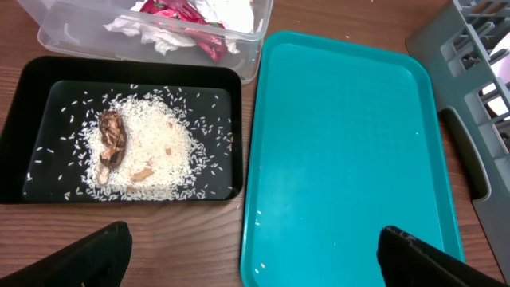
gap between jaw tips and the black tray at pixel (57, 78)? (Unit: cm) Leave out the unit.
39
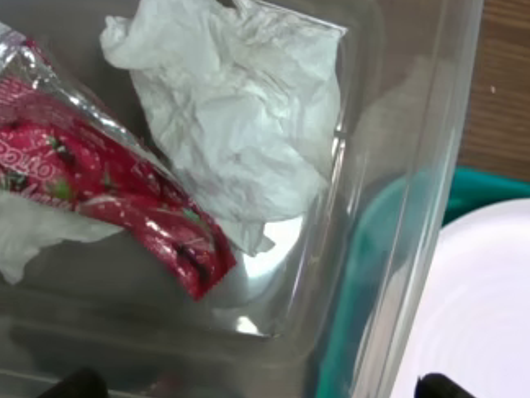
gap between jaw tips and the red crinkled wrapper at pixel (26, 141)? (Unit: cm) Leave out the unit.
16
